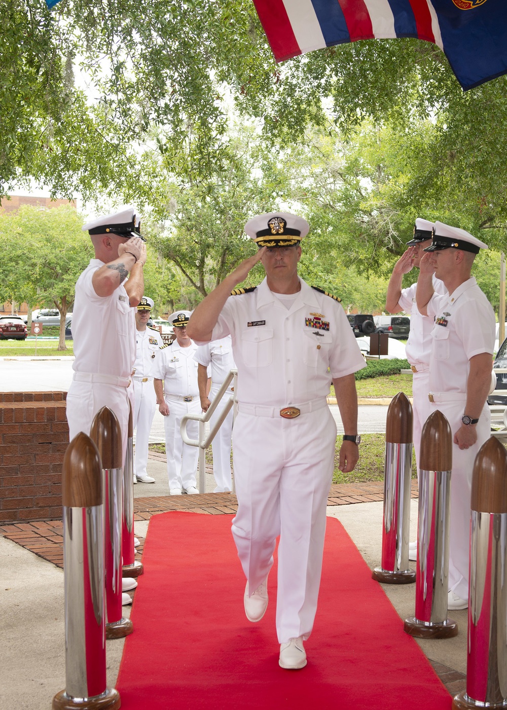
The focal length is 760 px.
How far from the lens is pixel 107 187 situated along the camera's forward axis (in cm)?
946

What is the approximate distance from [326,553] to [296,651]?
2084mm

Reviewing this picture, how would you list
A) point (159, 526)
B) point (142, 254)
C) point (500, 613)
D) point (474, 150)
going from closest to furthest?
point (500, 613) → point (142, 254) → point (159, 526) → point (474, 150)

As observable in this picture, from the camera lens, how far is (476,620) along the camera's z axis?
3174 millimetres

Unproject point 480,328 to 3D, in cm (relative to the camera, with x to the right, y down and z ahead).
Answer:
(136, -16, 457)

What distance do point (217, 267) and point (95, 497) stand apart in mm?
23311

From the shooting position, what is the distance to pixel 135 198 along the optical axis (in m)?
9.79

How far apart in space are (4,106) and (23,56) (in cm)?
70

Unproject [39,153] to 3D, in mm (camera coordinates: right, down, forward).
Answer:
(-2659, -2495, 9469)

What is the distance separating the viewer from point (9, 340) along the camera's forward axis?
4956cm

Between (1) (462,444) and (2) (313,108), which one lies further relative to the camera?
(2) (313,108)

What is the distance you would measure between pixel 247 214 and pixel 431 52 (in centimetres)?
1595

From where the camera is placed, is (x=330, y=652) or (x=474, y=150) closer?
(x=330, y=652)

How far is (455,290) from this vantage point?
4.84m

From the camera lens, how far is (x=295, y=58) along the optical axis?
8617 millimetres

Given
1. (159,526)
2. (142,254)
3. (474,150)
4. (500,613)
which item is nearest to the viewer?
(500,613)

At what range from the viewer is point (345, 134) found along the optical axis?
894 centimetres

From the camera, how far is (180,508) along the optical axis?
707 cm

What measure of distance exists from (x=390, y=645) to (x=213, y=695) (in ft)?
3.59

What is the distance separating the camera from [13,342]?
4703 centimetres

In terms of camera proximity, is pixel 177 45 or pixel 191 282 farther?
pixel 191 282

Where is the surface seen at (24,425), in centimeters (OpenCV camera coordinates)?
(-189, 58, 630)

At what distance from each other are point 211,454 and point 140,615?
7.60 metres
